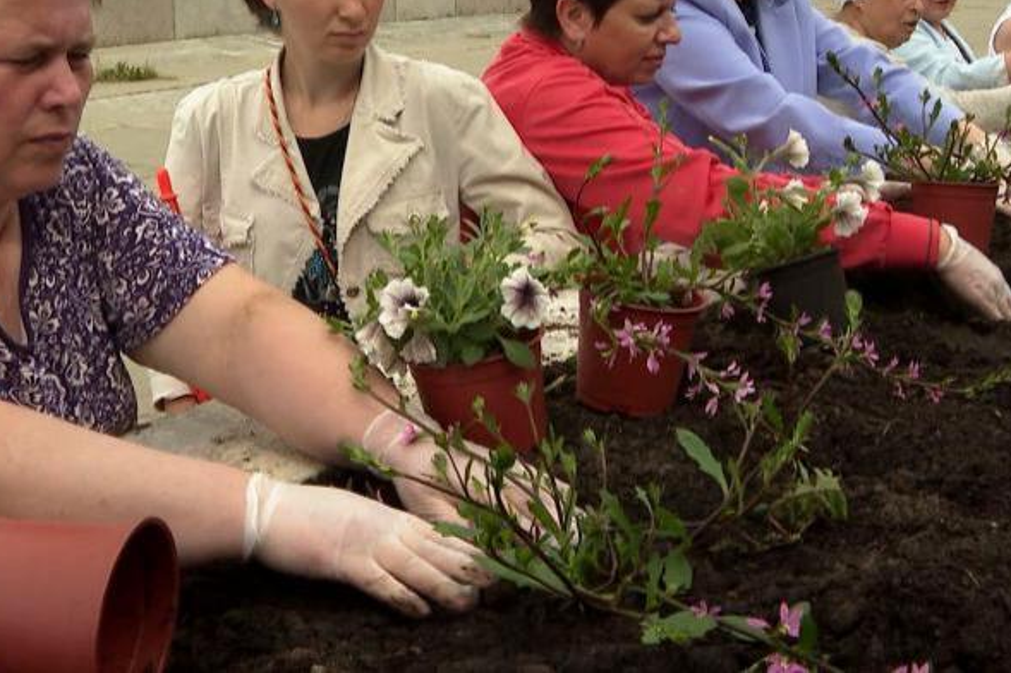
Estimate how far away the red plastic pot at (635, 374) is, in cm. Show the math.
Edge pixels: (577, 346), (692, 346)
True size ~ 17.5 cm
Size in the image = 692 - 577 = 115 px
Focal length ~ 1460 px
Depth = focal length * true size / size in the image = 1460 * 17.5 / 115 = 222.2 cm
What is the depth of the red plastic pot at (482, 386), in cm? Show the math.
Edge pixels: (415, 385), (543, 385)
True size ~ 18.1 cm
Size in the image = 543 - 415 = 128 px
Depth = focal length * true size / size in the image = 1460 * 18.1 / 128 = 206.5 cm
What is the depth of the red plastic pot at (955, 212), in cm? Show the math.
Edge pixels: (909, 208), (996, 208)
True size ~ 19.0 cm
Size in the image = 996 - 909 = 87 px
Depth = focal length * true size / size in the image = 1460 * 19.0 / 87 = 318.9 cm
